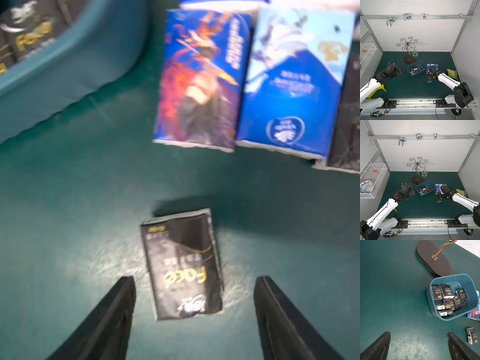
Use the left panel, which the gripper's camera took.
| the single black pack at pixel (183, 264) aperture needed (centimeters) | 4.9 |
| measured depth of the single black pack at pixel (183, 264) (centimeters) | 13.5 |
